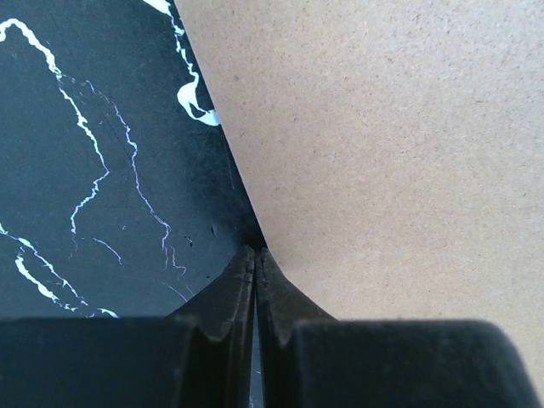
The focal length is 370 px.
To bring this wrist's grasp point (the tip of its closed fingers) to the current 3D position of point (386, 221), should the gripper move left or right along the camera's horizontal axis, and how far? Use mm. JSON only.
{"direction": "right", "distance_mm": 50}

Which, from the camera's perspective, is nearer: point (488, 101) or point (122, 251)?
point (488, 101)

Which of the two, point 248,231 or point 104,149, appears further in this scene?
point 248,231

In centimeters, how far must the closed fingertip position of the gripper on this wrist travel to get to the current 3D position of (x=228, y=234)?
1.4

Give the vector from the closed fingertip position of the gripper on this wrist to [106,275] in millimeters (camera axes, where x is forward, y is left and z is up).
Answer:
(0, 61, -11)

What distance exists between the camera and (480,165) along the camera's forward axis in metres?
0.126

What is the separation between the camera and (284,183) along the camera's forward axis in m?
0.127

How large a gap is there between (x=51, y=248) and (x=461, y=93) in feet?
0.507

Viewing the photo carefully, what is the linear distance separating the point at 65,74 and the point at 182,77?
0.110ft

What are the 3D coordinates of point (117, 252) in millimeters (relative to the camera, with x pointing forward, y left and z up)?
(143, 61, -19)

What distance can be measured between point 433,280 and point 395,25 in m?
0.104

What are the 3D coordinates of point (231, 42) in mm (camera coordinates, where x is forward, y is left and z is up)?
(100, 11, 44)

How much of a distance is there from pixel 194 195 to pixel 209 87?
1.56 inches

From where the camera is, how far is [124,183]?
4.95 inches

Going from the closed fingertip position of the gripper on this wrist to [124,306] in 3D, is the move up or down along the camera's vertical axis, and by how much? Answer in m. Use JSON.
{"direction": "down", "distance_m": 0.026}

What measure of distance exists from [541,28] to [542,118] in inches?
1.12

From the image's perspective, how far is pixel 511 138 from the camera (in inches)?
4.76

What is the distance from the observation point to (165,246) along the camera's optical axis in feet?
0.468

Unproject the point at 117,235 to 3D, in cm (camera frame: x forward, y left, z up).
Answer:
(13.8, 5.9, -1.2)

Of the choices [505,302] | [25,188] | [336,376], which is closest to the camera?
[336,376]

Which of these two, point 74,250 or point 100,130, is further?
point 74,250

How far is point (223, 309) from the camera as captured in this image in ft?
0.270

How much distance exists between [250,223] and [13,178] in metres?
0.084

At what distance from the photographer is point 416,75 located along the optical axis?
0.108 meters

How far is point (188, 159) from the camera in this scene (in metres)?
0.123

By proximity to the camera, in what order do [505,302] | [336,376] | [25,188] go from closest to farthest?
[336,376] < [25,188] < [505,302]

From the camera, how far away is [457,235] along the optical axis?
14.3 centimetres
